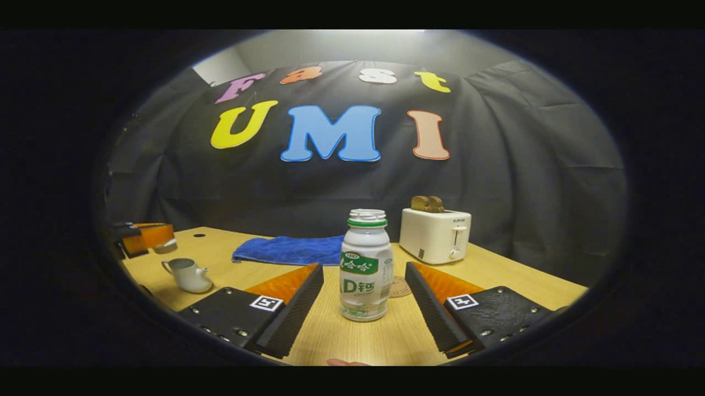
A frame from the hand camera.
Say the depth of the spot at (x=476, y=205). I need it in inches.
22.4 inches.
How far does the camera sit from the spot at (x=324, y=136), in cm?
51.8 centimetres.
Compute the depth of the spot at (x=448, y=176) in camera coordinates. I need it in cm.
56.0 centimetres.
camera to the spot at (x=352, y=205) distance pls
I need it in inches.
22.0 inches.
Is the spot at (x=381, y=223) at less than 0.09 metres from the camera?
No.
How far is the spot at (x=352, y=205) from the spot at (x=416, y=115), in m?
0.491 metres.
